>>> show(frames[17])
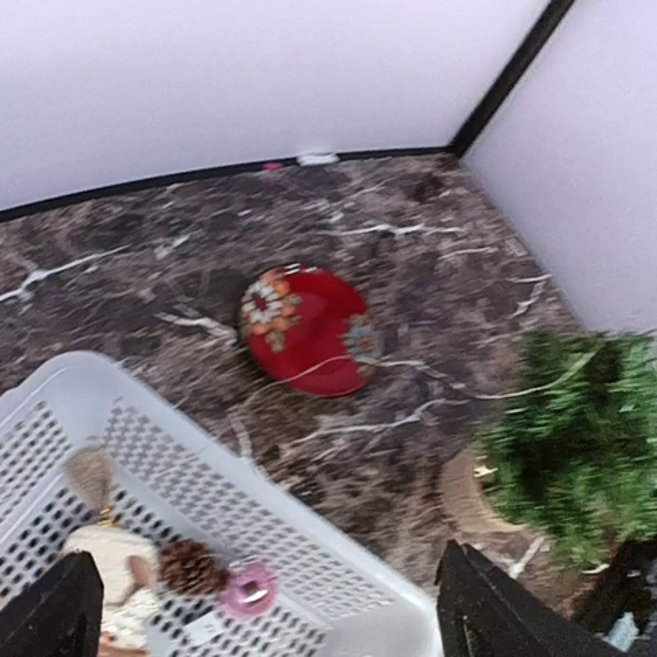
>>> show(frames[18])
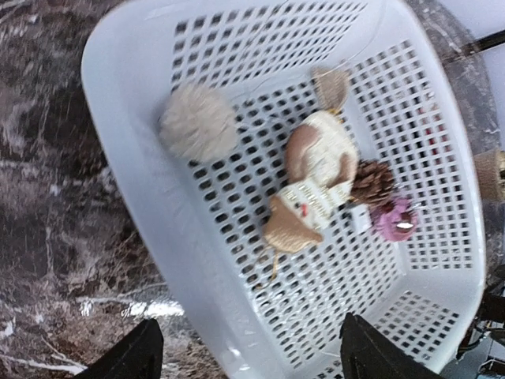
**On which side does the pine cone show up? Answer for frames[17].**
left

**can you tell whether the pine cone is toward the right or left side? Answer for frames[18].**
right

